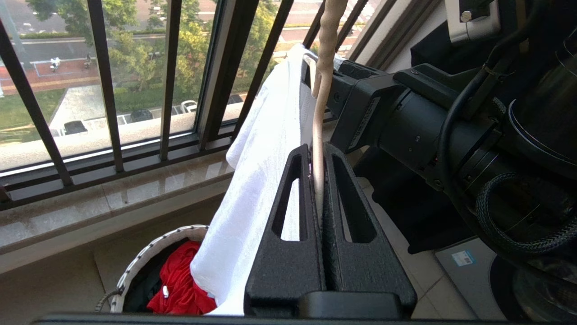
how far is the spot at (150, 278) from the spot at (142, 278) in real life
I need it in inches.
Approx. 0.6 inches.
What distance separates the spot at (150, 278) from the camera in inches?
Approx. 24.3 inches.
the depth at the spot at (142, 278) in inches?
Approx. 24.2 inches.
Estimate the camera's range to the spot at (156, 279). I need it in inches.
Approx. 24.3 inches.
